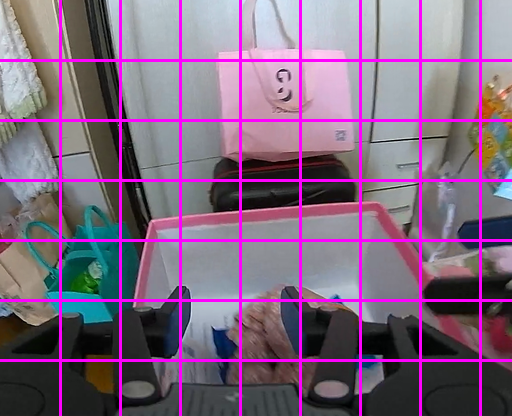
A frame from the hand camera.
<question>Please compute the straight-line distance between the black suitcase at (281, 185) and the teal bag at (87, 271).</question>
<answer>58.2cm</answer>
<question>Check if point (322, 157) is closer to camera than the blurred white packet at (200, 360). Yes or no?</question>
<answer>No</answer>
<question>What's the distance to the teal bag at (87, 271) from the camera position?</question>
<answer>82.8cm</answer>
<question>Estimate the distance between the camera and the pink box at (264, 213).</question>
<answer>27.6cm</answer>
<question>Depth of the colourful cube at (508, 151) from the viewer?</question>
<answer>63.8cm</answer>
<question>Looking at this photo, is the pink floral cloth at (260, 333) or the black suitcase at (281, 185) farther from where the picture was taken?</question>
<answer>The black suitcase</answer>
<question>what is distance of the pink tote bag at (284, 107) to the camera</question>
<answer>74.7cm</answer>
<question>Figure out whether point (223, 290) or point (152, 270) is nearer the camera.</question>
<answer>Point (152, 270)</answer>
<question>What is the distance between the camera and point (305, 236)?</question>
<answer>29.2cm</answer>
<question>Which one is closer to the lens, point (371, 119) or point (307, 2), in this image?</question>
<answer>Point (307, 2)</answer>
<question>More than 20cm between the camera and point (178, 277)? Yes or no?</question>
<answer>Yes</answer>
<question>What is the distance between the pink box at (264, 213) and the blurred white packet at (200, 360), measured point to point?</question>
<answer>13.6cm</answer>
